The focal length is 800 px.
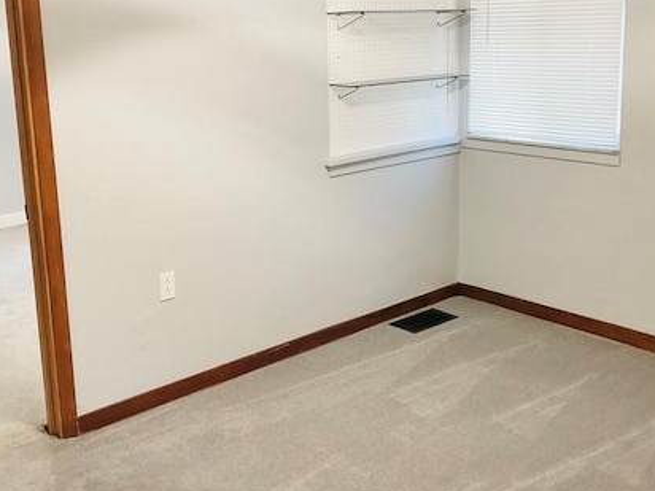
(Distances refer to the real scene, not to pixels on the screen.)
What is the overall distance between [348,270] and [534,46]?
1429 millimetres

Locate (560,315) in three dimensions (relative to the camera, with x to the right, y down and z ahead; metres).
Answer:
(1.17, 0.35, 3.99)

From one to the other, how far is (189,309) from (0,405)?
0.84 metres

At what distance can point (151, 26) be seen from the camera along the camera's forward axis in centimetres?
296

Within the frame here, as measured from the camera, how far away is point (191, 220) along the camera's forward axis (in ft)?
10.6

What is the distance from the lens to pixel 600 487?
2.59m

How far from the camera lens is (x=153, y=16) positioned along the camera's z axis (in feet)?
9.70

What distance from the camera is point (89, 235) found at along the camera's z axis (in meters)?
2.97

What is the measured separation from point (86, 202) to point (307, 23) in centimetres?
125

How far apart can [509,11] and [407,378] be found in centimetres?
187

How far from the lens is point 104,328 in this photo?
3.08 metres

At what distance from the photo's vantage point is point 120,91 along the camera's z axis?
2923 mm

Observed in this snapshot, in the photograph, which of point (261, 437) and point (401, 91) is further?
point (401, 91)

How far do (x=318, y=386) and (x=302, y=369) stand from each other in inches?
7.9

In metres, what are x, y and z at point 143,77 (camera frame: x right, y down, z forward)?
(-0.69, -0.63, 2.98)

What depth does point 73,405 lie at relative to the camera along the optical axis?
3.03m

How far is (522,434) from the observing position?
2946mm

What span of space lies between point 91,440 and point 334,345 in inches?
48.6

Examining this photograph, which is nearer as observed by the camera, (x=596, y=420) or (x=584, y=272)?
(x=596, y=420)

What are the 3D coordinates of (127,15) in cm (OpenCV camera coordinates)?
(-73, -84, 289)

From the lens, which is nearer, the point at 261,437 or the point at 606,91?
the point at 261,437
